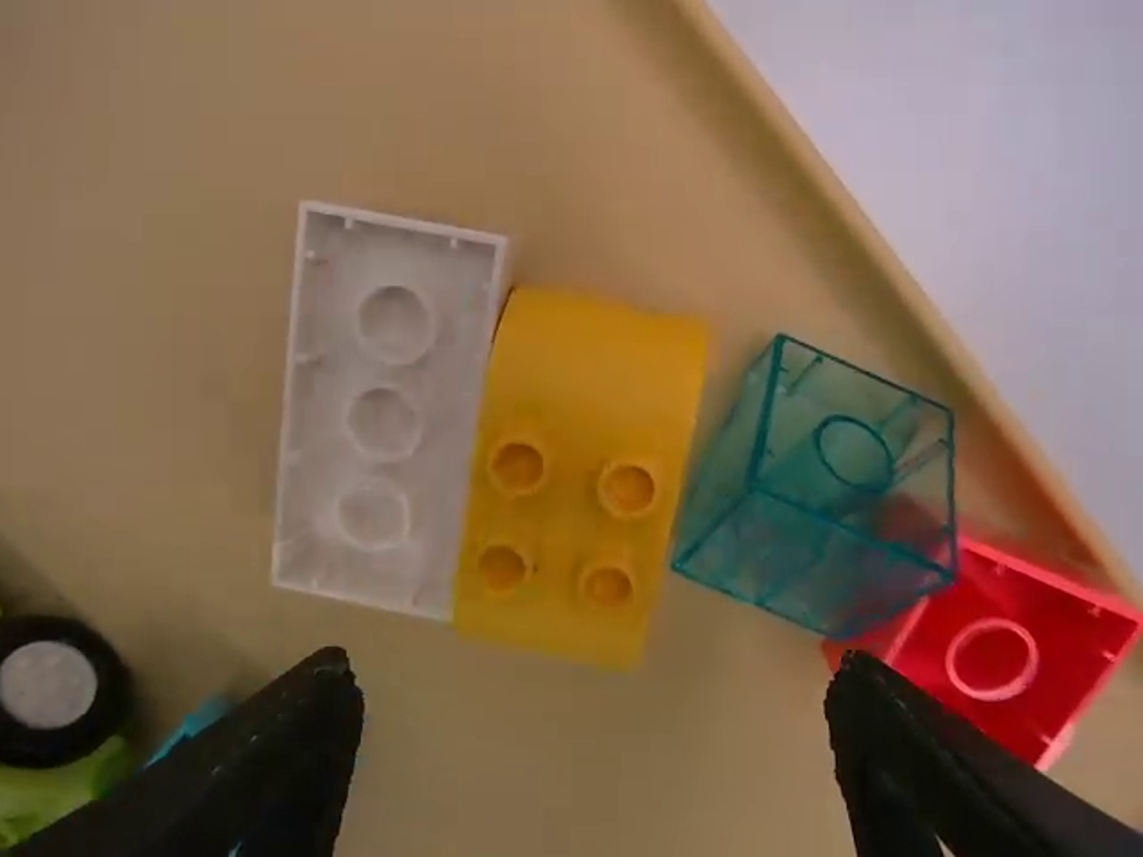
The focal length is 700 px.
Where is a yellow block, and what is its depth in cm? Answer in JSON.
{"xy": [577, 481], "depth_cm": 10.2}
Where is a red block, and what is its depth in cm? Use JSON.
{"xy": [1004, 652], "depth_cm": 10.6}
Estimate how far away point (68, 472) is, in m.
0.132
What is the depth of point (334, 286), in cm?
10.7
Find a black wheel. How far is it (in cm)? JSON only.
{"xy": [52, 693], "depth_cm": 12.6}
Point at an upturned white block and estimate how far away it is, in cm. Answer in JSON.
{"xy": [386, 411], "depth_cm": 11.1}
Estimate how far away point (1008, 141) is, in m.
0.107
